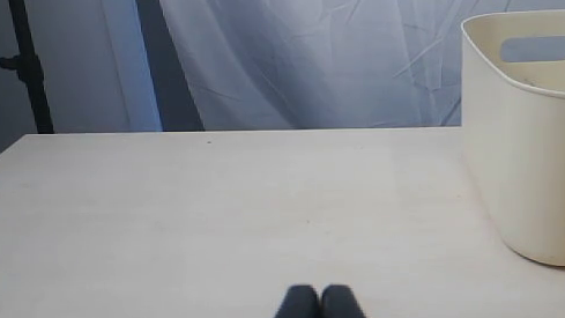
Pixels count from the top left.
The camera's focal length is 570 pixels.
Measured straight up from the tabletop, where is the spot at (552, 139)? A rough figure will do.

Approximately 110 millimetres

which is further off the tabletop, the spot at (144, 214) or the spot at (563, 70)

The spot at (563, 70)

